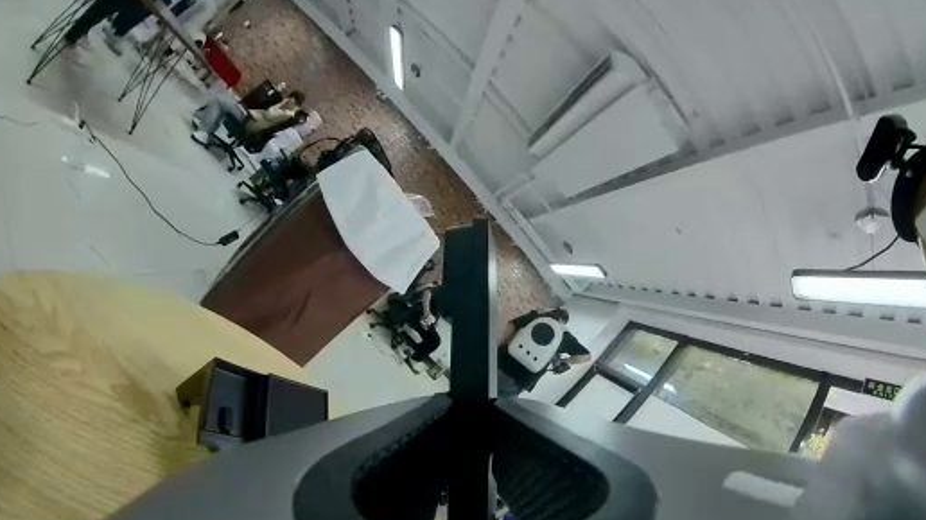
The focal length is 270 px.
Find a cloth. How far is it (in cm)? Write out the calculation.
Position in the image: (381, 225)
Endpoints: (334, 164), (417, 274)
Size in the image = sqrt((417 - 334)**2 + (274 - 164)**2) = 138 px
Physical size ~ 43.1 cm
Depth = focal length * physical size / size in the image = 270 * 43.1 / 138 = 84.3 cm
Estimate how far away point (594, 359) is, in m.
3.475
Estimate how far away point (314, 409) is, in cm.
21.8
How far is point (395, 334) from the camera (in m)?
3.489
